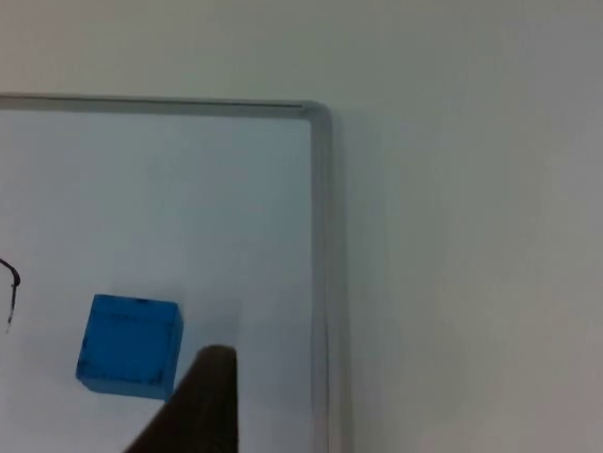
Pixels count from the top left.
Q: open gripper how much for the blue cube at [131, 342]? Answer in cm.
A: 5.7 cm
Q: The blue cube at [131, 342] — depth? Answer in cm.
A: 37.1 cm
